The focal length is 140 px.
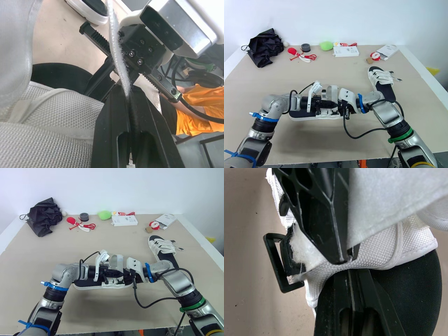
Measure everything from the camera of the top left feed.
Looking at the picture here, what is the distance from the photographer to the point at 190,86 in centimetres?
98.3

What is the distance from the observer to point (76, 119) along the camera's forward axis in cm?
8.7

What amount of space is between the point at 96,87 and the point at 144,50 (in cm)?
5.0

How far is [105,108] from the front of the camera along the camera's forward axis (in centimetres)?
6.8

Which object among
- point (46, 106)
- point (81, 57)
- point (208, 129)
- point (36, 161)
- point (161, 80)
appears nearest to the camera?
point (36, 161)

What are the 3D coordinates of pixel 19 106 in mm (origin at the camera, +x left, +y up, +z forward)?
(57, -14, 84)

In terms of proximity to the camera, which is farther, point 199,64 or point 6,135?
point 199,64

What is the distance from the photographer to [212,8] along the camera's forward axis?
69mm

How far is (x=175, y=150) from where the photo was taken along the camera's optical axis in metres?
0.054

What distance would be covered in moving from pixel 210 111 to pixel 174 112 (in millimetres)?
212

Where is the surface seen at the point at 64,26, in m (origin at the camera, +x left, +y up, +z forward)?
(0.074, 0.087, 0.212)

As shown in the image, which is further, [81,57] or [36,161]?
[81,57]

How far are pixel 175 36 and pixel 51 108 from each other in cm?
8.8

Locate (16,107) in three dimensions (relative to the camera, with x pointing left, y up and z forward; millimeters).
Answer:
(59, -15, 83)

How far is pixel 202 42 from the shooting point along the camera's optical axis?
76mm

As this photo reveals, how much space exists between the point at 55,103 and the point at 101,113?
0.132 ft

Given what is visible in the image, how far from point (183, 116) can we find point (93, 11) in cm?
83.2

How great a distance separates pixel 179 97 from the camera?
127 millimetres

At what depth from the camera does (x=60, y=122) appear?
8.3 cm

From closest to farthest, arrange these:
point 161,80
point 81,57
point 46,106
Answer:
point 46,106
point 161,80
point 81,57

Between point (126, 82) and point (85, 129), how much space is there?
0.125ft

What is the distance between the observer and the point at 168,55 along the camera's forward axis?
128 mm

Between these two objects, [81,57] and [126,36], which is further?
[81,57]
